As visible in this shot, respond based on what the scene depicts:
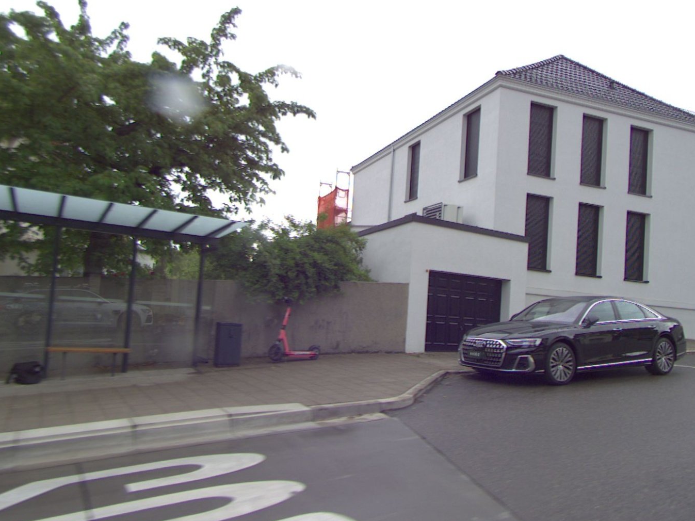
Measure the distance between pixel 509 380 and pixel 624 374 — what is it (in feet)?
8.10

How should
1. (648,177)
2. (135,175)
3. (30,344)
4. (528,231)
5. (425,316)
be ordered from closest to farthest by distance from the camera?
(30,344) < (135,175) < (425,316) < (528,231) < (648,177)

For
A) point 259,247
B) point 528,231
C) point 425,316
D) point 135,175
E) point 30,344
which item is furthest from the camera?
point 528,231

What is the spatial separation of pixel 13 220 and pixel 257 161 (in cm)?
582

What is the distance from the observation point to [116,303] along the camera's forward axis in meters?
9.07

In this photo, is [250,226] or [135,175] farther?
[250,226]

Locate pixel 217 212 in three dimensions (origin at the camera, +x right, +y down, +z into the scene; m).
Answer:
(-2.86, -1.01, 11.11)

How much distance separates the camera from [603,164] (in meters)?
17.7

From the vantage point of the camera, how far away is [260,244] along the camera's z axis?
427 inches

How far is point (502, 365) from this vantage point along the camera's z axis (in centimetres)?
858

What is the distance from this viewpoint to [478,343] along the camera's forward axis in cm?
908

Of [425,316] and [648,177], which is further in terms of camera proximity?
[648,177]

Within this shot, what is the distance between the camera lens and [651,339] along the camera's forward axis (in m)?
10.2

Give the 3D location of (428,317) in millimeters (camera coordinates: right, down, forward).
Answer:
(2108, 1433, 13294)

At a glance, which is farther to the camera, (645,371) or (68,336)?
(645,371)

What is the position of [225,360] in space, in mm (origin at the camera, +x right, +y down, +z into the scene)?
(-2265, 1782, 9264)

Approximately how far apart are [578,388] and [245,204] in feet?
25.5

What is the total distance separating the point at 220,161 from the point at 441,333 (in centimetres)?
712

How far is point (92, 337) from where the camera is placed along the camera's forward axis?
8.82 meters

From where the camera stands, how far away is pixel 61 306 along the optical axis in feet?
28.4

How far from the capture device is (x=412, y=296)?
12678 millimetres

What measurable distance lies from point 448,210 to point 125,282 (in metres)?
10.7

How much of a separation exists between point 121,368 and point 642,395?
26.7 ft
